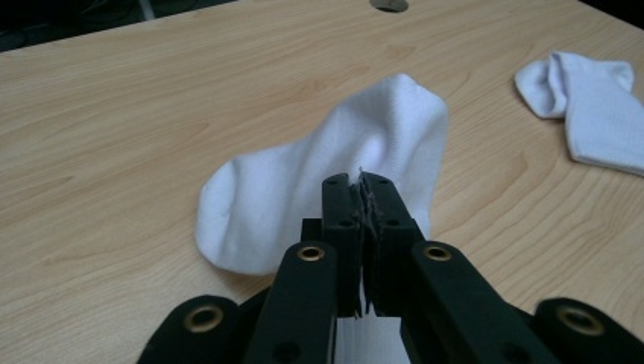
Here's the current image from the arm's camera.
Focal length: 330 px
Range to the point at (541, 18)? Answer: Its depth is about 0.412 meters.
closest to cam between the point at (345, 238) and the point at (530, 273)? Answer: The point at (345, 238) is closest.
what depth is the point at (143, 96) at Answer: 0.276 meters or so.
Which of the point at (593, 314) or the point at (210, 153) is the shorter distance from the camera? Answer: The point at (593, 314) is closer to the camera.
